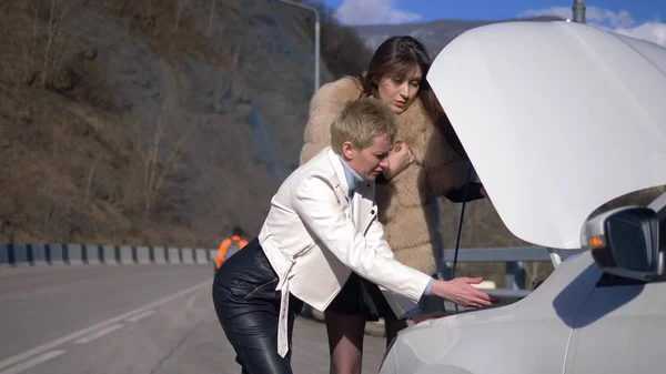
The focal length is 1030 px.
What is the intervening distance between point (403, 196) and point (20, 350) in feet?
23.4

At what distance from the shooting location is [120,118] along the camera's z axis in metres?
55.1

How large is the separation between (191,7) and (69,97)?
19142 mm

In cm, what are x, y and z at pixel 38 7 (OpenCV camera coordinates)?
(-1662, -1014, 5788)

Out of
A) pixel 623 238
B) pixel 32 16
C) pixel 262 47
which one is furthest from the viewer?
pixel 262 47

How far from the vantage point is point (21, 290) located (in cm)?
1964

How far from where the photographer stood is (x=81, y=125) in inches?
1992

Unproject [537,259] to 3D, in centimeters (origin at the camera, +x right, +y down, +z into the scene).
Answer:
(175, 62, 879)

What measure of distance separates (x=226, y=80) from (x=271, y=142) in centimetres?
475

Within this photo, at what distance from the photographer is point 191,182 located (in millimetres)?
56125

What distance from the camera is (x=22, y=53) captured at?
174ft

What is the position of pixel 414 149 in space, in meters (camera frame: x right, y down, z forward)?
(0.33, -0.15, 4.17)

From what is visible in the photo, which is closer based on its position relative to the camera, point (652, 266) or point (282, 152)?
point (652, 266)

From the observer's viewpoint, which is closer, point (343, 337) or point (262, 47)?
point (343, 337)

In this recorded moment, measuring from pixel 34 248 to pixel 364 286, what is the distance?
101ft

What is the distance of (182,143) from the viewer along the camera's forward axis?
188ft

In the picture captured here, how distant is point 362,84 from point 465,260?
6.56 metres

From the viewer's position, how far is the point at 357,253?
357 cm

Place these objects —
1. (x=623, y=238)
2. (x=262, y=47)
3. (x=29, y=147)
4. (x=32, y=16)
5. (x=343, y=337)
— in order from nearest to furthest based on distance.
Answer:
1. (x=623, y=238)
2. (x=343, y=337)
3. (x=29, y=147)
4. (x=32, y=16)
5. (x=262, y=47)

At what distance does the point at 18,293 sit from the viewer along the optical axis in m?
18.7

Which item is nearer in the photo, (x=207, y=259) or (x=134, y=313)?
(x=134, y=313)

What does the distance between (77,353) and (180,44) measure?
56.9m

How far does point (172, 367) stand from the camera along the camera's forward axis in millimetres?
8977
